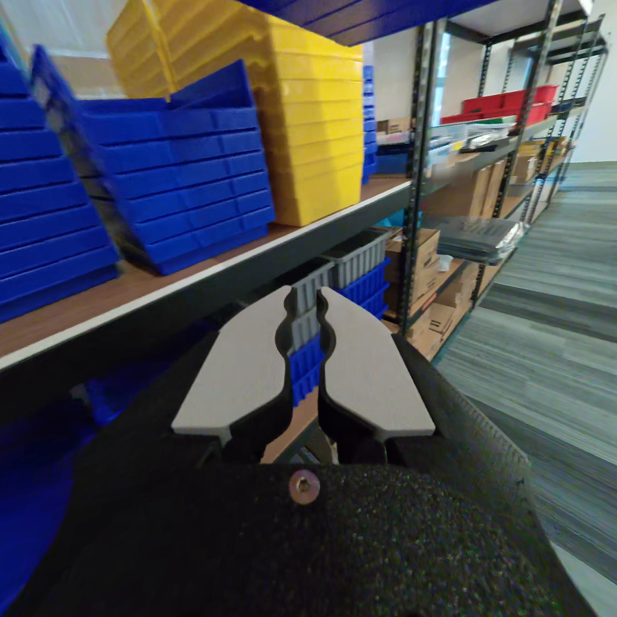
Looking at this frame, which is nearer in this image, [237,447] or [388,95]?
[237,447]

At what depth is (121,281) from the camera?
36.5cm

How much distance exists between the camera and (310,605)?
1.44 inches

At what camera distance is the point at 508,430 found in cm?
124.4

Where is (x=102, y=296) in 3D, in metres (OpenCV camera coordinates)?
(-0.262, -0.015, 0.329)

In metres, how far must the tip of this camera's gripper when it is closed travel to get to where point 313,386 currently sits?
0.683

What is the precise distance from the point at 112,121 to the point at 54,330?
0.729 ft

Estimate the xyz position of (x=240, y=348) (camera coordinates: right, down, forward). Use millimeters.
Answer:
(-23, 13, 87)

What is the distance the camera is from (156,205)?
309 millimetres

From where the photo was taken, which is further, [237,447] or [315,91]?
[315,91]

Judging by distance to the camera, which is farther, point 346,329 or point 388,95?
point 388,95

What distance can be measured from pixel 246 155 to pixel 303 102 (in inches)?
4.78

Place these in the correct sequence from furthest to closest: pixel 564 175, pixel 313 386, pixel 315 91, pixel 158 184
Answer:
pixel 564 175 → pixel 313 386 → pixel 315 91 → pixel 158 184

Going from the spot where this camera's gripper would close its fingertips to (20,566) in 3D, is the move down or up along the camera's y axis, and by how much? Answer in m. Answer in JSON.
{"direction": "down", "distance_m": 0.333}

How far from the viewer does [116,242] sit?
43.5 cm

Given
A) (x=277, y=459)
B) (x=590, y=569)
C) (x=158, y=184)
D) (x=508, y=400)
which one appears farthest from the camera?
(x=508, y=400)

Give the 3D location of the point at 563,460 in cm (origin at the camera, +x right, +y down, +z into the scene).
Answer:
(109.6, 65.3, 111.3)

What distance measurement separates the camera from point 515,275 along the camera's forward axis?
2380 millimetres

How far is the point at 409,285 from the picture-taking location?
91.1 cm

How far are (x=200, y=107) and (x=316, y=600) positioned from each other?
1.959 feet

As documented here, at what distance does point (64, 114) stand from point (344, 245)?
2.006ft

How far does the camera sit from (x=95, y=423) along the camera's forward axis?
16.64 inches

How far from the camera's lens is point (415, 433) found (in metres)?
0.063

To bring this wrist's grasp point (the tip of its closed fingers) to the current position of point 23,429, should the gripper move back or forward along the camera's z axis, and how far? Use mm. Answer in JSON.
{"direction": "forward", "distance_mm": 385}

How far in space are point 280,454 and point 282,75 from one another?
737 mm

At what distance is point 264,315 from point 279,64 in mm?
406

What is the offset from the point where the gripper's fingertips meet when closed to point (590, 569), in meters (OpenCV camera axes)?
(0.920, 0.862, 0.701)
